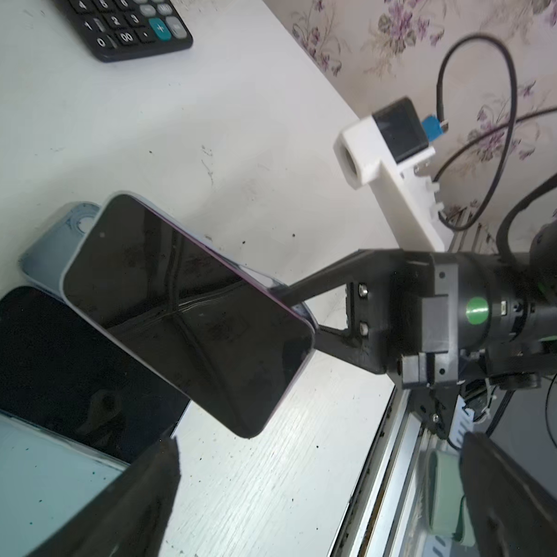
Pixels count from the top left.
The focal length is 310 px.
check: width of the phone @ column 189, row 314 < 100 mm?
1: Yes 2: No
1
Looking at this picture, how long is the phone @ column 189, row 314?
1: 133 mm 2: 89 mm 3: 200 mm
1
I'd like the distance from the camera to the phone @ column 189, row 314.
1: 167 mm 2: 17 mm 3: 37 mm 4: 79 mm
1
